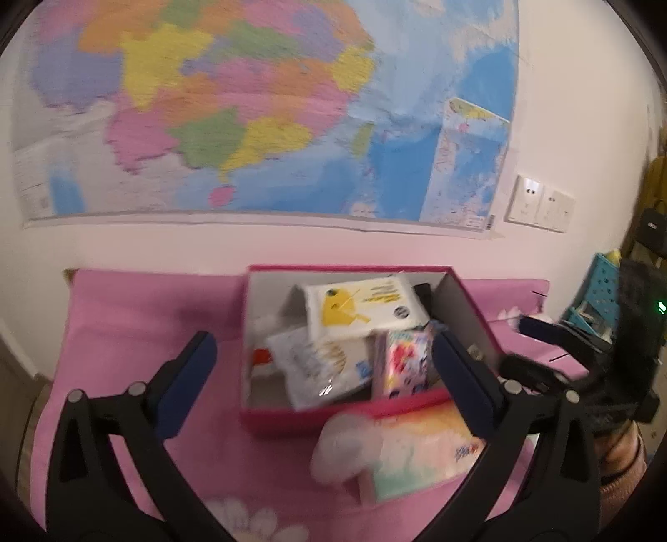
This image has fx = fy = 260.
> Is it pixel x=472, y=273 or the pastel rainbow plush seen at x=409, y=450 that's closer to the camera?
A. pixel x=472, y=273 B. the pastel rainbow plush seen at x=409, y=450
B
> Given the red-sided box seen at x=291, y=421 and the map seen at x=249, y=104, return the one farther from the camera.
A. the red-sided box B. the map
B
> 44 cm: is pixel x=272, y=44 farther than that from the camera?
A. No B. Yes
A
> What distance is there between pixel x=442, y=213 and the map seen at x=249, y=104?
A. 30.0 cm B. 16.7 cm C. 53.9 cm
A
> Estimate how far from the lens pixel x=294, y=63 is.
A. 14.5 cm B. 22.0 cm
B
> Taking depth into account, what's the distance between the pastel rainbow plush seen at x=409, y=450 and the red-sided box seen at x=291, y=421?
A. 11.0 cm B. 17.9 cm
A
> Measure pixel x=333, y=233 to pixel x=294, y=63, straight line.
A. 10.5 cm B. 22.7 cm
B
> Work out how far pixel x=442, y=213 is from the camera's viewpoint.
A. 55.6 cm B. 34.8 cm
B
